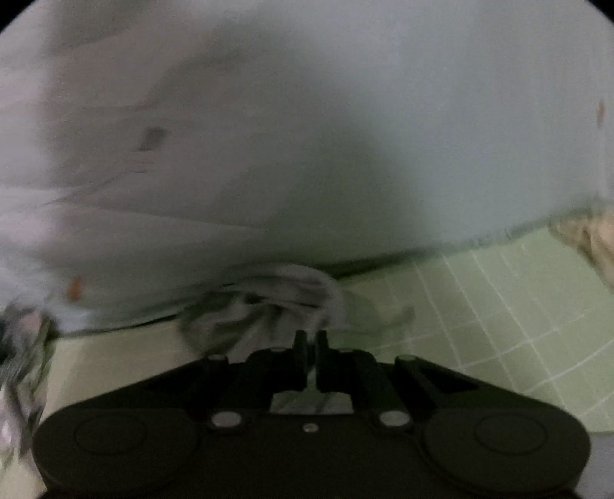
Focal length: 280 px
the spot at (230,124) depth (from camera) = 23.7 cm
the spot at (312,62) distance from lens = 20.6 cm
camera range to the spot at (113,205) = 28.0 cm
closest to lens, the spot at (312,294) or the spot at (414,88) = the spot at (414,88)
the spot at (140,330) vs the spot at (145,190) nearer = the spot at (145,190)
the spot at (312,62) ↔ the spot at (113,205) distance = 27.0 cm
